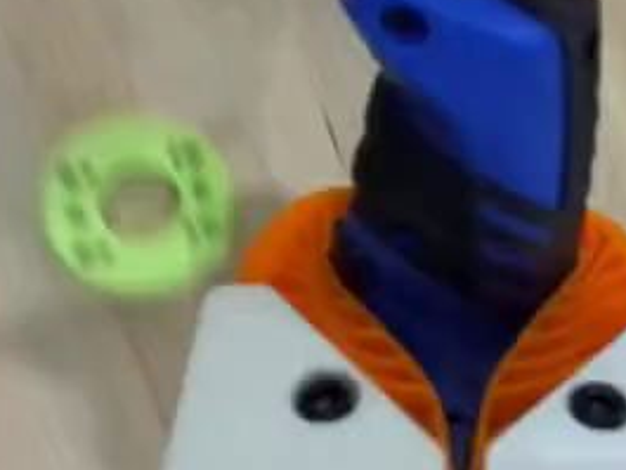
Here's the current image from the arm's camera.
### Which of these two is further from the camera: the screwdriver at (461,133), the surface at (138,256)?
The surface at (138,256) is the more distant one.

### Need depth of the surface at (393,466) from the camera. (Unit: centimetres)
I'd say 12.8 centimetres.

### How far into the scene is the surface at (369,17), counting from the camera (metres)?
Looks like 0.149 metres.

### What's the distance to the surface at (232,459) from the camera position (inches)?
Looks like 5.2 inches.

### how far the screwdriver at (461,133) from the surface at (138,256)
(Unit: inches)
I'd say 11.8 inches.

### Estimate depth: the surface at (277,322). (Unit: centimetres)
15.4 centimetres.

